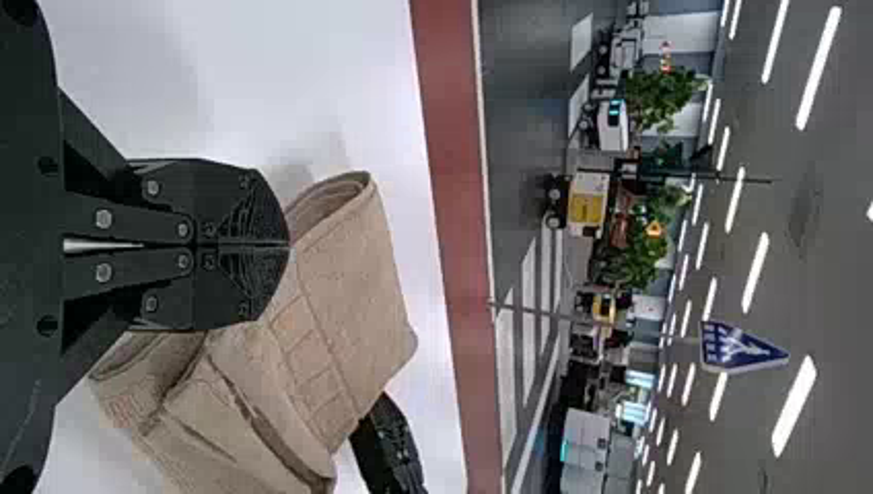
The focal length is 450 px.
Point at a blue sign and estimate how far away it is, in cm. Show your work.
Position in the image: (731, 346)
Edges: (701, 346), (777, 346)
Size in the image = 777 - 701 = 76 px
True size: about 47.0 cm
Distance = focal length * true size / size in the image = 450 * 47.0 / 76 = 278.3 cm
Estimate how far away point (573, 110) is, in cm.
666.9
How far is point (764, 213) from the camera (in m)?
5.924
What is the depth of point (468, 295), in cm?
346.4
